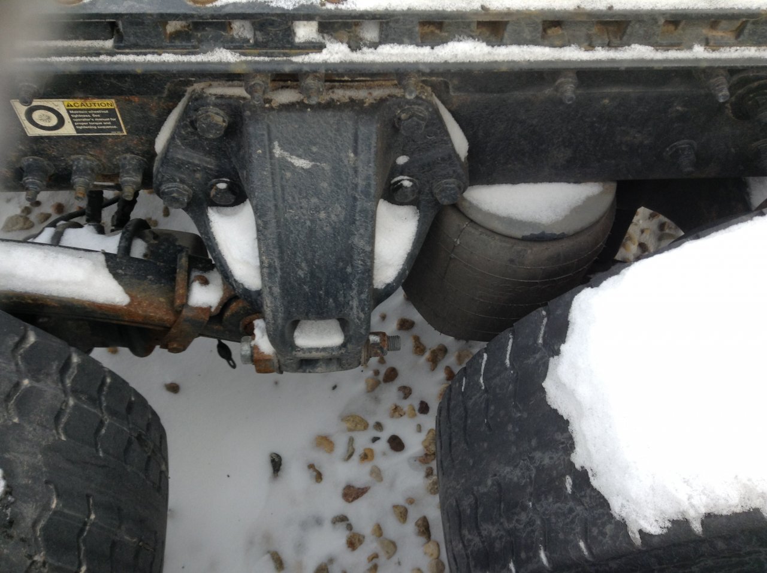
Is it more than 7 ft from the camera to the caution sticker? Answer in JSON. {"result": false}
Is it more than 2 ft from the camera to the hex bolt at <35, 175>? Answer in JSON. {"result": true}
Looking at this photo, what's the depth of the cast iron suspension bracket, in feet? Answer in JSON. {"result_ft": 5.0}
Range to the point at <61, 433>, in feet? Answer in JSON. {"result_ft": 4.8}
